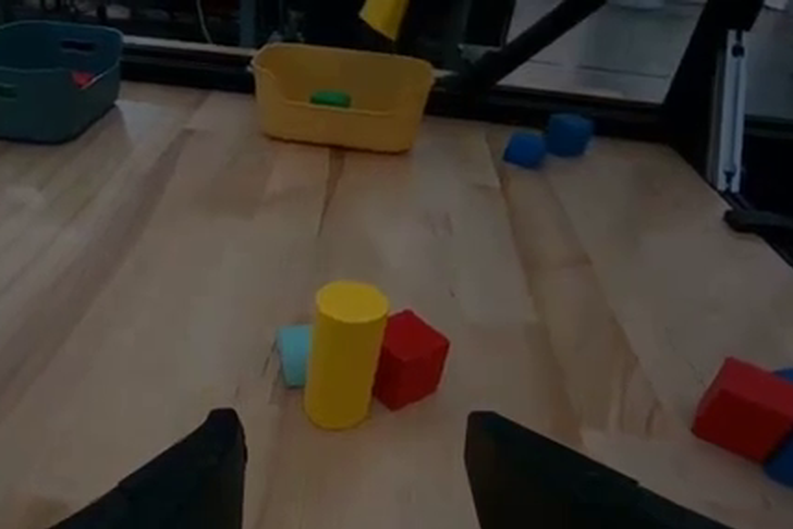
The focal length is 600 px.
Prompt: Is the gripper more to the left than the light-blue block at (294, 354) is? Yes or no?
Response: no

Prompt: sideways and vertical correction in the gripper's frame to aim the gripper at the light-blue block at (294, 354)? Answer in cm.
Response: Shift 1.7cm to the left and 4.5cm down.

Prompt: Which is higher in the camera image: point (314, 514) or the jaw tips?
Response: The jaw tips are higher in the camera image.

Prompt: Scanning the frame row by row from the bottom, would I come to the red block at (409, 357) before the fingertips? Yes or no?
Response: No.

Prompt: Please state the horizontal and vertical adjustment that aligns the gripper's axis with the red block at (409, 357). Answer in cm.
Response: Go 3.2cm to the right and 3.9cm down.

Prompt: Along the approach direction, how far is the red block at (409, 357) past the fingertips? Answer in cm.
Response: 14.2cm along the approach axis.

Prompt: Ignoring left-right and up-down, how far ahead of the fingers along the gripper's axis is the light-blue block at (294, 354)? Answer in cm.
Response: The light-blue block at (294, 354) is 16.1cm ahead.

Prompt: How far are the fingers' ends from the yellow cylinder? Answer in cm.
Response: 12.5cm, roughly.

